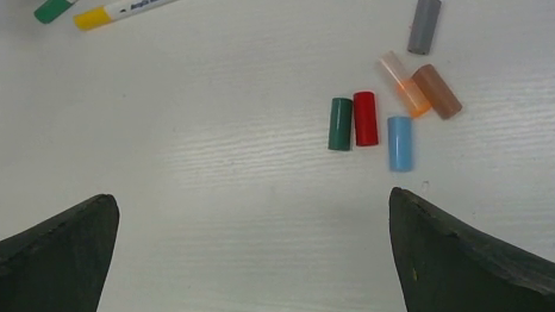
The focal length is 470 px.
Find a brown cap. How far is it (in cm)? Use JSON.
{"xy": [428, 79], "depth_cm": 25.2}
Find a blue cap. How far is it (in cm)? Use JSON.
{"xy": [399, 125], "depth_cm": 25.8}
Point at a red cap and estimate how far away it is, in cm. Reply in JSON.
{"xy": [365, 103], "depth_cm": 26.5}
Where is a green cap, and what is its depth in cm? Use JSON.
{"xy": [57, 4], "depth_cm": 36.0}
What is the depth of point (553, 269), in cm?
8.5
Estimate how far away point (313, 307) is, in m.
0.28
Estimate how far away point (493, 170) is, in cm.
24.6
